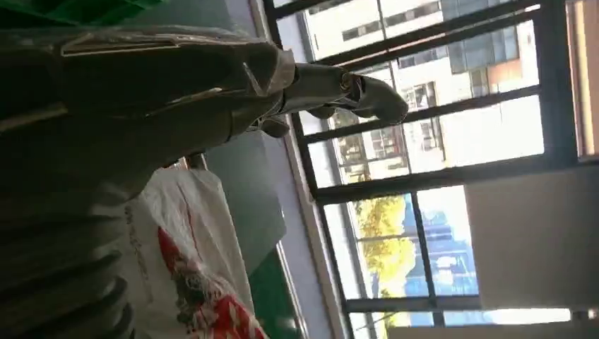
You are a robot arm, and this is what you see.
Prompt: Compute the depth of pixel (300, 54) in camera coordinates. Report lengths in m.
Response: about 2.66 m

